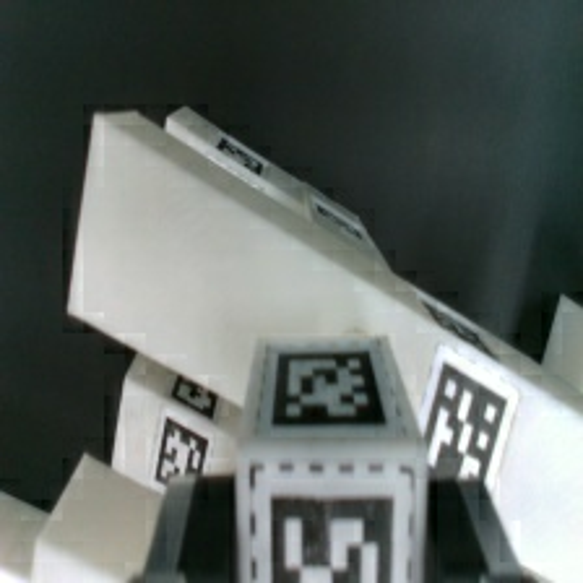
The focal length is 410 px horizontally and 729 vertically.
### Am I right that the leg bar at 329,443 is closer to the camera than the point at 501,253, or not?
yes

### Are the camera and the point at 519,279 less than 15 in apart?
yes

### For this image, determine the depth of the point at 350,409. (Unit: inches) Just the number.
2.9

### Let me know the depth of the point at 128,55. (Unit: inches) Just the number.
7.7

